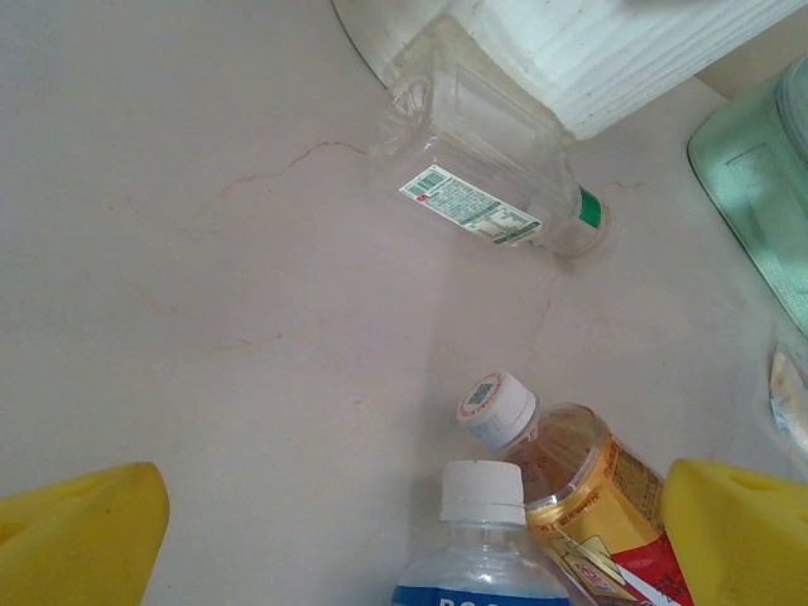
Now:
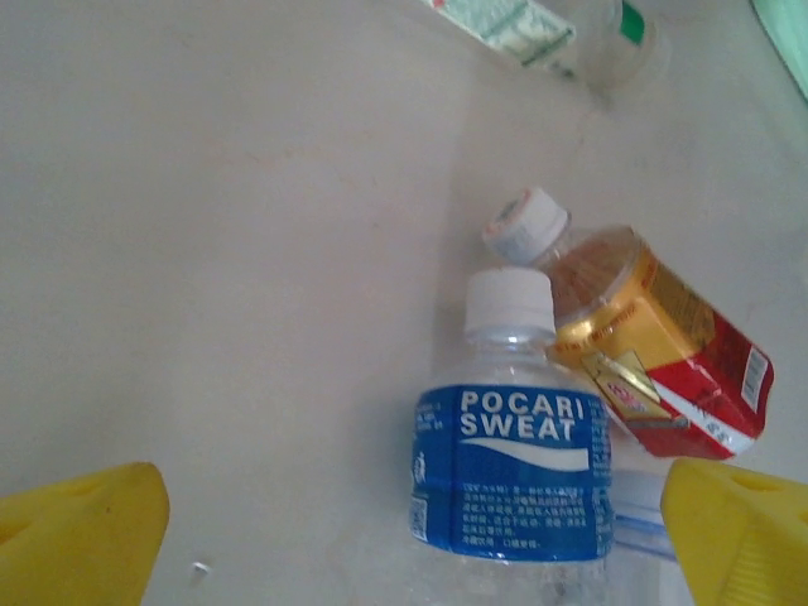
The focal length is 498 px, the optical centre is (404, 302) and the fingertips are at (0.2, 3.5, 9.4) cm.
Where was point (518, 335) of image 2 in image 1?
[491, 524]
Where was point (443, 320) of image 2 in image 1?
[419, 492]
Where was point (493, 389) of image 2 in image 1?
[467, 596]
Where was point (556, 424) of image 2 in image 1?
out of view
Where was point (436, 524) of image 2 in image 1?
out of view
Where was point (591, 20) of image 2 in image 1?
[555, 211]
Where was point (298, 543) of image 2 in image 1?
out of view
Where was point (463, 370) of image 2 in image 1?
[439, 566]
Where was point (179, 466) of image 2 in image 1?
out of view
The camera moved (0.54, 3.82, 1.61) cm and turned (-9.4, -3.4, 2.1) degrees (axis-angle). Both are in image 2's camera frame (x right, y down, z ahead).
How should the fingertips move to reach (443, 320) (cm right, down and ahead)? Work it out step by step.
Same point in image 1: (419, 492)
Lens distortion: small
With the camera's turn undone = (419, 492) rotated by (9.4, 3.4, -2.1) degrees = (453, 403)
Disparity in y = 403 - 320 = 83 px
Pixels from centre = 403 - 302 = 101 px
Depth = (focal length · move down - pixels from centre · move ahead) / disparity = (498 · 3.82 - 101 · 1.61) / 83 = (1902.36 - 162.61) / 83 = 1739.75 / 83 = 21.0 cm
Right of the camera = (x - centre x) · depth / focal length = (443 - 404) · 21.0 / 498 = 1.6 cm
Down from the camera = (y - centre y) · depth / focal length = (320 - 302) · 21.0 / 498 = 0.8 cm
From the fingertips = (right, down, depth) - fingertips = (1.6, 0.8, 21.0) - (0.2, 3.5, 9.4) = (1.4, -2.7, 11.6) cm
Between the fingers? no
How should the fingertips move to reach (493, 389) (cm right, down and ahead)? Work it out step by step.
Same point in image 1: (467, 596)
Lens distortion: small
With the camera's turn undone = (467, 596) rotated by (9.4, 3.4, -2.1) degrees = (500, 494)
Disparity in y = 494 - 389 = 105 px
Pixels from centre = 494 - 302 = 192 px
Depth = (focal length · move down - pixels from centre · move ahead) / disparity = (498 · 3.82 - 192 · 1.61) / 105 = (1902.36 - 309.12) / 105 = 1593.24 / 105 = 15.2 cm
Right of the camera = (x - centre x) · depth / focal length = (493 - 404) · 15.2 / 498 = 2.7 cm
Down from the camera = (y - centre y) · depth / focal length = (389 - 302) · 15.2 / 498 = 2.7 cm
From the fingertips = (right, down, depth) - fingertips = (2.7, 2.7, 15.2) - (0.2, 3.5, 9.4) = (2.5, -0.8, 5.8) cm
Between the fingers? no
